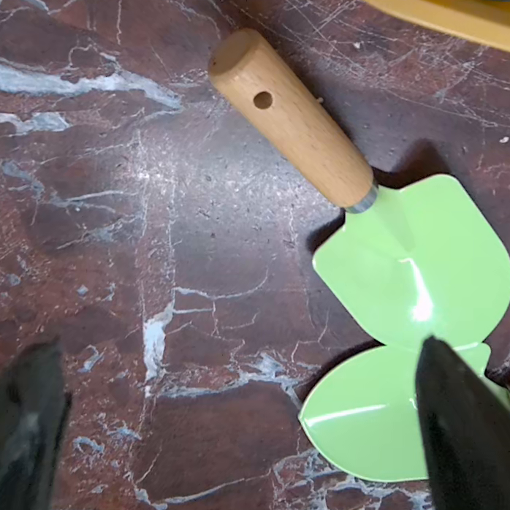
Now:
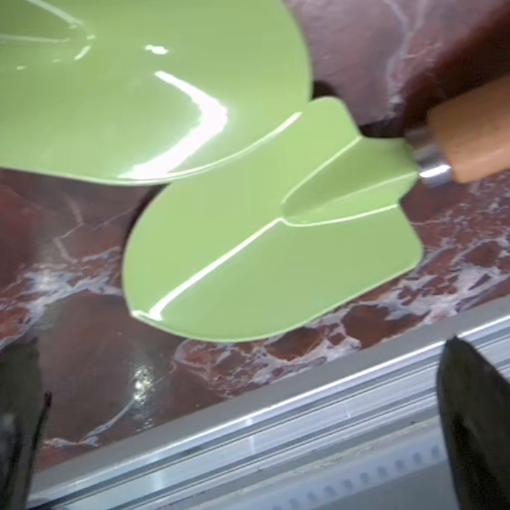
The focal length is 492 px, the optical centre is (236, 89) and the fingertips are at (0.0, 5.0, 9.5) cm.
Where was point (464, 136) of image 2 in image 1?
out of view
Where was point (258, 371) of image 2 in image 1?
out of view
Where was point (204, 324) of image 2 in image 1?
[330, 446]
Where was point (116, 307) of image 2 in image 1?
[282, 405]
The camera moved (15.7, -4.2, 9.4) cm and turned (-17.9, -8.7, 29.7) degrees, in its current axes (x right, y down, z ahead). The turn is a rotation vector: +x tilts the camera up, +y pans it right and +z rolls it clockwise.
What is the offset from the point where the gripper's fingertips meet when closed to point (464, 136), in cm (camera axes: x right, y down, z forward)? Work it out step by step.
Same point in image 1: out of view, so can't triangulate
Depth ≈ 13.7 cm
Right of the camera = (x − centre x) × depth / focal length = (464 − 236) × 13.7 / 492 = 6.3 cm
Down from the camera = (y − centre y) × depth / focal length = (136 − 89) × 13.7 / 492 = 1.3 cm
From the fingertips = (right, down, depth) − fingertips = (6.3, 1.3, 13.7) − (0.0, 5.0, 9.5) = (6.3, -3.7, 4.2) cm
Between the fingers? no
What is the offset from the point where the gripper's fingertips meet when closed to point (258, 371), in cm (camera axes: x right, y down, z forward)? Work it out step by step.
Same point in image 1: out of view, so can't triangulate
Depth ≈ 21.6 cm
Right of the camera ≈ 0.9 cm
Down from the camera ≈ 11.6 cm
From the fingertips = (right, down, depth) − fingertips = (0.9, 11.6, 21.6) − (0.0, 5.0, 9.5) = (0.9, 6.6, 12.1) cm
Between the fingers? no
